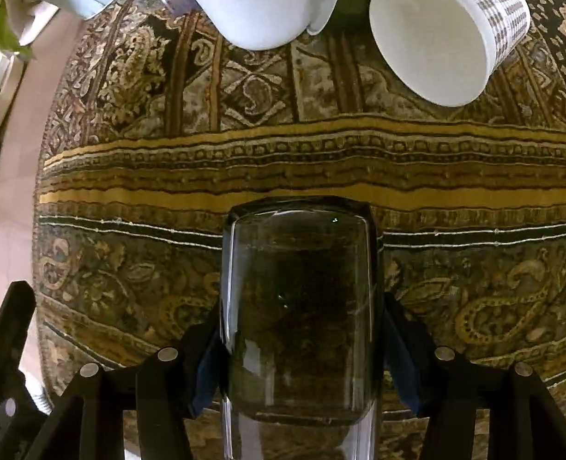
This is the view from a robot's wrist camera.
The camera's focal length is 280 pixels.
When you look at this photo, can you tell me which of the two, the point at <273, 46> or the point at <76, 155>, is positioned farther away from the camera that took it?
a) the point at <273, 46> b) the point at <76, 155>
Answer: b
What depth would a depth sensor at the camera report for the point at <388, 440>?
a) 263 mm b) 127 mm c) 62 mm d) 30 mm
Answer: b
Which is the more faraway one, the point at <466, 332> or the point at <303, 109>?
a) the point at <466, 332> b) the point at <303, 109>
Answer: b
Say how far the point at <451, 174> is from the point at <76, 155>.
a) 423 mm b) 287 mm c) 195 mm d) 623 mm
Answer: b
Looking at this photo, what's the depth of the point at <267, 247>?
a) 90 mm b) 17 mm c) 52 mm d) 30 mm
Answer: a
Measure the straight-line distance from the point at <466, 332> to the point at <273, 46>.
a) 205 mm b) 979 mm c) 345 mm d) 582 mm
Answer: a
